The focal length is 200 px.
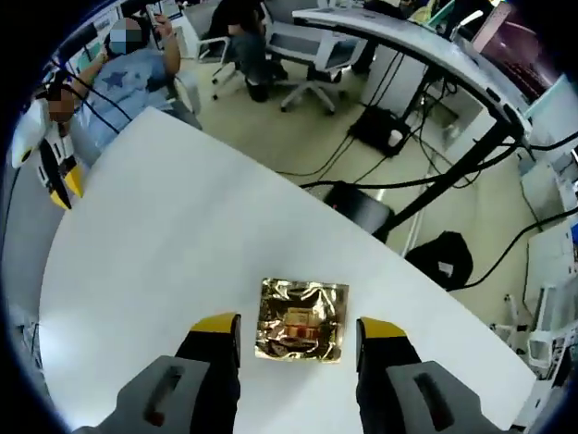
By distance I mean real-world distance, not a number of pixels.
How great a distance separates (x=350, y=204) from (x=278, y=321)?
896 mm

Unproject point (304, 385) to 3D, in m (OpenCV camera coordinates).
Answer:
(0.010, 0.125, 0.106)

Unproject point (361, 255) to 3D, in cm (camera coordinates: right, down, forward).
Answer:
(5.7, 3.0, 14.5)

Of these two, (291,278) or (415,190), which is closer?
(291,278)

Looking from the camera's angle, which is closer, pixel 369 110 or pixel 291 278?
pixel 291 278

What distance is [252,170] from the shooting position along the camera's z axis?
0.565 ft

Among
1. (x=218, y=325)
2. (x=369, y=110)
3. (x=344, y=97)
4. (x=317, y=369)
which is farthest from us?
(x=344, y=97)

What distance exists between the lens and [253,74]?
3.668 feet

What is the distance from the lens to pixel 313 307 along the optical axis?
0.418 ft

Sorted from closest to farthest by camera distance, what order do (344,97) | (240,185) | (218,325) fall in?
(218,325) < (240,185) < (344,97)

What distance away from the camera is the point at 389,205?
101.1 cm

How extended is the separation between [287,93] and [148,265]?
1.593m

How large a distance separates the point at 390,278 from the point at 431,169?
140.8 cm

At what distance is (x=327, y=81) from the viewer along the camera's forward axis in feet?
3.631

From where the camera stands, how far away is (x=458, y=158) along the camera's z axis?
1039 mm

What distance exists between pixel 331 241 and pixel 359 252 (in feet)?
0.079

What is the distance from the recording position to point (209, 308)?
0.419 feet

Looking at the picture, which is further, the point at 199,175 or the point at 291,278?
the point at 199,175

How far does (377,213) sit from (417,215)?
0.332 m

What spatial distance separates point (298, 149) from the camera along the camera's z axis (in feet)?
3.693

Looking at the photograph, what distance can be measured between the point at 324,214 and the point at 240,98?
1.559m

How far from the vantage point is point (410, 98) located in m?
0.966

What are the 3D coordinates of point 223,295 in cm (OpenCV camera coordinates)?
(-5.0, 5.8, 13.2)
